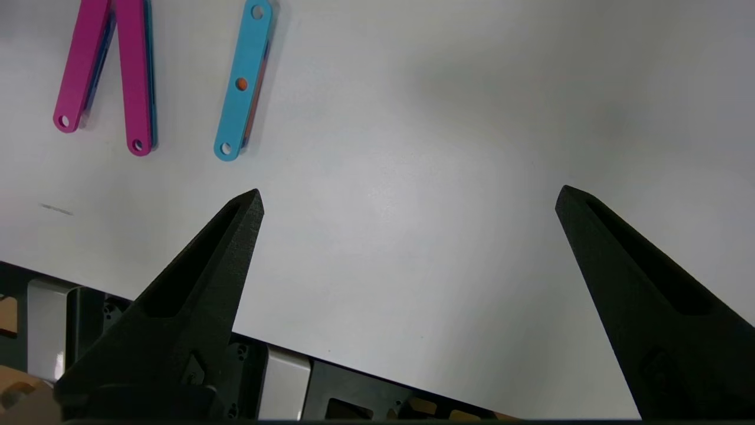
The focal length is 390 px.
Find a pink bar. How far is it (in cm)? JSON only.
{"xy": [92, 18], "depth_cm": 28.4}
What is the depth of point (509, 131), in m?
0.271
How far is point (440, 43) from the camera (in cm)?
26.3
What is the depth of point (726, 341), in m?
0.070
